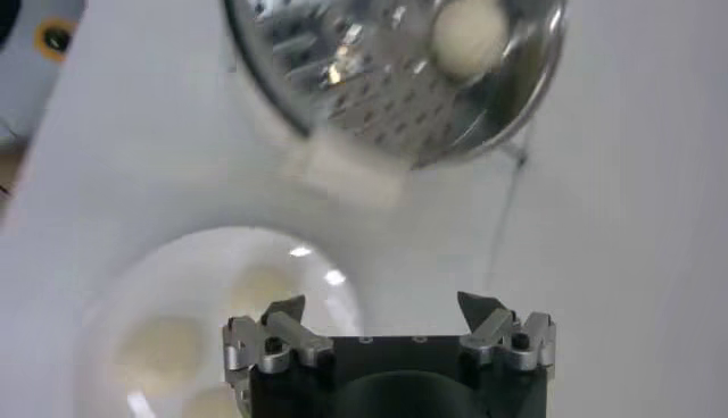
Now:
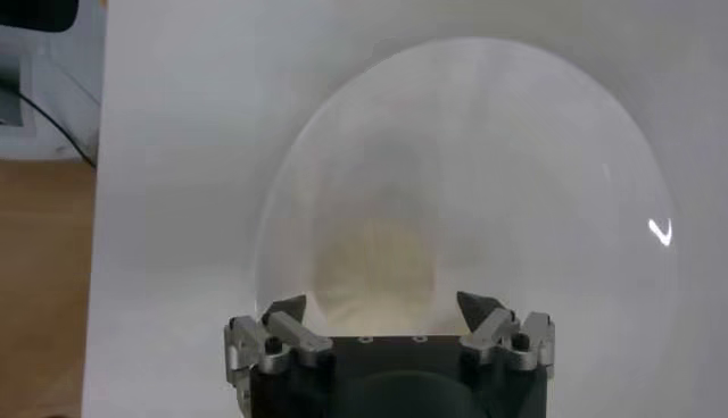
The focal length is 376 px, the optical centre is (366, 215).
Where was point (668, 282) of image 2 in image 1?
hidden
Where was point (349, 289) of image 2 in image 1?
[146, 357]
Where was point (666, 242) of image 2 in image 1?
hidden
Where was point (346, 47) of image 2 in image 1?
[181, 210]
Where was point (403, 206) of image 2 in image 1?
[195, 311]
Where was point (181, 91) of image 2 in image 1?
[61, 221]
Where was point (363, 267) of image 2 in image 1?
[159, 345]
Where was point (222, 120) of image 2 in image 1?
[85, 242]
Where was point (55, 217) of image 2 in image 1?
out of view
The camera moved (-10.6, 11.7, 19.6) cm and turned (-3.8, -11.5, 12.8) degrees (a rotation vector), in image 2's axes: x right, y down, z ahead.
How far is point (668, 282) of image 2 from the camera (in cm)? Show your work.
Match in image 1: hidden, so can't triangulate
Estimated depth ≈ 28.8 cm
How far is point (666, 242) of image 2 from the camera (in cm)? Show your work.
Match in image 1: hidden, so can't triangulate
Estimated depth ≈ 28.5 cm
